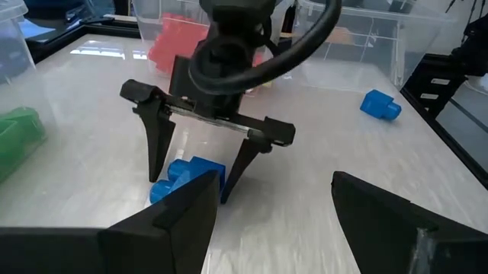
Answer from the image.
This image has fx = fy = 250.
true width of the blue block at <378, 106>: 4.1 centimeters
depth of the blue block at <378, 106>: 41.4 centimeters
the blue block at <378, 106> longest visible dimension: 5.9 centimeters
